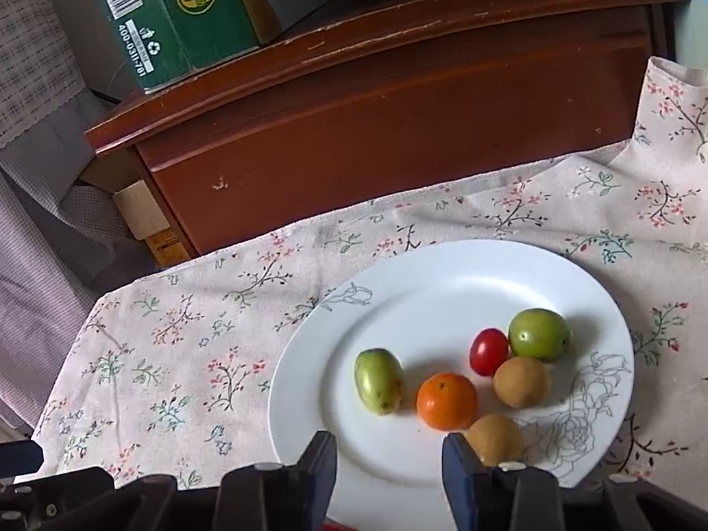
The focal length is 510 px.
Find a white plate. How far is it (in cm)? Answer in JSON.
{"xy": [428, 296], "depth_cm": 33.1}
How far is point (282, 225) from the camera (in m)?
0.443
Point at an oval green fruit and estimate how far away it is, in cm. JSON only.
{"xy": [377, 381], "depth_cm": 26.5}
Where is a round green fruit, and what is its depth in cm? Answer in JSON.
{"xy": [539, 334], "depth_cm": 25.2}
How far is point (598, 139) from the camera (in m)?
0.371
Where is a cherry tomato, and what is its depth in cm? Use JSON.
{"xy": [489, 352], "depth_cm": 26.6}
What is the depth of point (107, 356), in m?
0.410
